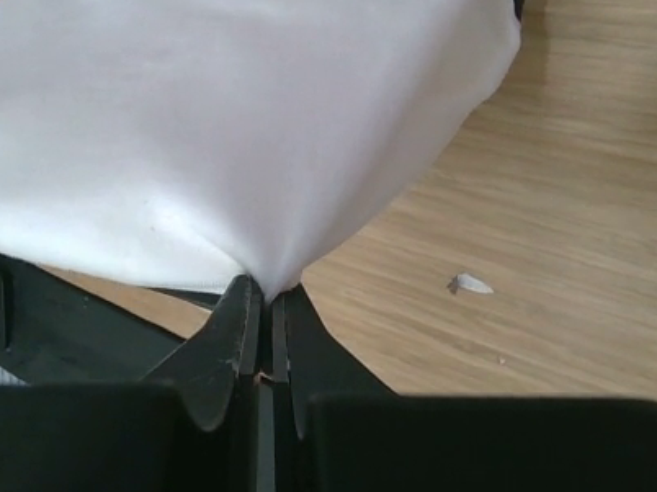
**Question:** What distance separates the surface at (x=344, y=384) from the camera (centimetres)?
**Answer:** about 8.4 centimetres

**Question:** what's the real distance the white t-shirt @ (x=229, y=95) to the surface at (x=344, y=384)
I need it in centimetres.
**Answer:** about 12.8 centimetres

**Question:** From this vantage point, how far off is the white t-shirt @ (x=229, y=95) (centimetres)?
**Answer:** about 19.1 centimetres

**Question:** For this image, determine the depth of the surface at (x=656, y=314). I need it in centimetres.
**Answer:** about 25.6 centimetres

